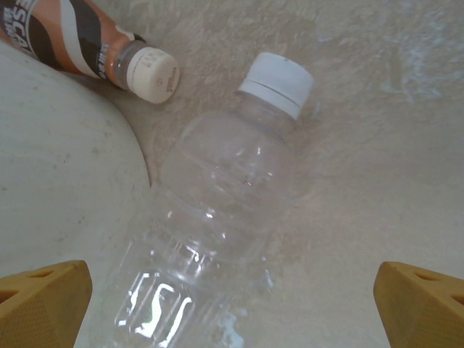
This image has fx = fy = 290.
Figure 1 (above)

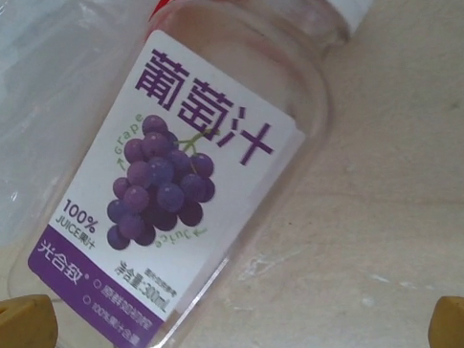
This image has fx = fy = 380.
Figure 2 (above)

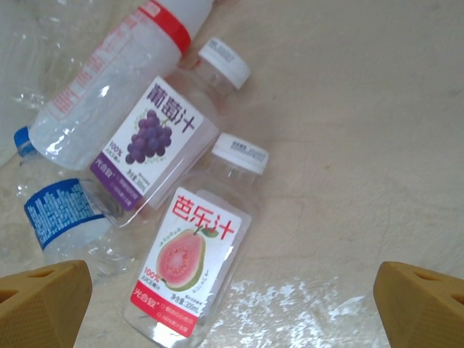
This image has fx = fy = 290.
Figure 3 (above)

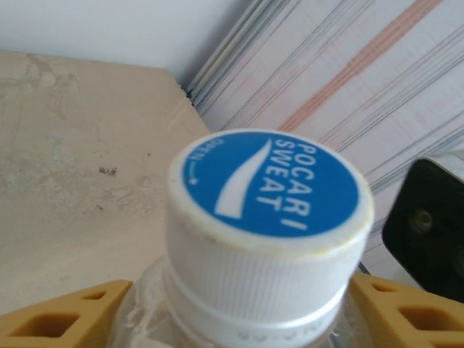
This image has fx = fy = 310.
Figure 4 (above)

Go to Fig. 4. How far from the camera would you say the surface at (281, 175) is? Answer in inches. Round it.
3
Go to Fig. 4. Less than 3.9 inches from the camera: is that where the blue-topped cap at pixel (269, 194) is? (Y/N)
Y
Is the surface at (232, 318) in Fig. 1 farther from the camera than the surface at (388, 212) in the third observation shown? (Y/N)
N
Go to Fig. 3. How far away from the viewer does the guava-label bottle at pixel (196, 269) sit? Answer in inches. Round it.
8
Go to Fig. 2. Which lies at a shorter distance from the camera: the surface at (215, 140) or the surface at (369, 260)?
surface at (215, 140)
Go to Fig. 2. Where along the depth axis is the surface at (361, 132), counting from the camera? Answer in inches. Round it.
5
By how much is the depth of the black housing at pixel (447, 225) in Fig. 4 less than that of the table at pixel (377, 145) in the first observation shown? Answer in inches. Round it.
2
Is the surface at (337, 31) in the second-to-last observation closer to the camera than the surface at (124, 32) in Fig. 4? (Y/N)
Y
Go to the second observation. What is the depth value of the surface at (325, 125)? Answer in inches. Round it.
6
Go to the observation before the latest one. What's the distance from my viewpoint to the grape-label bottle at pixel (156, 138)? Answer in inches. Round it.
8
